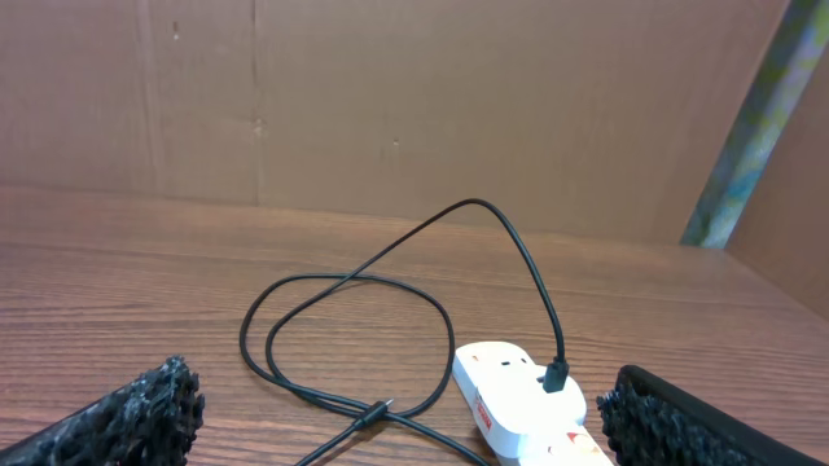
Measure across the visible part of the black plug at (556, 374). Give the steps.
Physical size: about 2.1 cm
Edge pixels: (552, 391), (560, 360)
Size in pixels = sqrt((560 - 552)^2 + (391 - 360)^2) = 32 px
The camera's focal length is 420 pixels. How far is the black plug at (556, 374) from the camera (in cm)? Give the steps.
Distance = focal length * physical size / size in pixels = 420 * 2.1 / 32 = 27.6 cm
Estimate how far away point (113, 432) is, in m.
0.067
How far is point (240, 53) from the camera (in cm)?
54.1
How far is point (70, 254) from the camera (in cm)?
45.1
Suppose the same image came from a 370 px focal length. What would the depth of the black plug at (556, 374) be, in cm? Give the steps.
Distance = focal length * physical size / size in pixels = 370 * 2.1 / 32 = 24.3 cm
